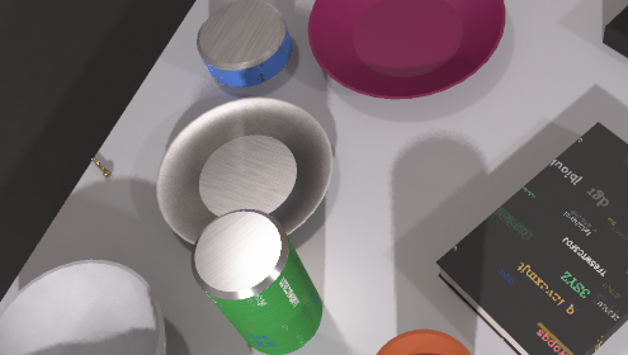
What's the camera depth reading for the plate seen at (406, 23)? Tell me briefly.
Answer: The plate seen at (406, 23) sits about 75.2 centimeters away.
What's the camera depth reading for the book seen at (577, 251)? Tell me briefly.
Answer: It's 57.9 centimeters away.
What's the distance from my viewpoint to the bowl seen at (71, 353)? Tell me briefly.
Answer: Approximately 64.9 centimeters.
distance from camera to the spot at pixel (579, 320)? Tell me briefly.
Answer: 55.3 centimeters.
Give me the range from the camera to the spot at pixel (296, 232). Tell me briefly.
Answer: Its depth is about 66.7 centimeters.
So how far away from us is the spot at pixel (277, 193) in this picture? Tell me briefly.
Answer: Around 68.5 centimeters.
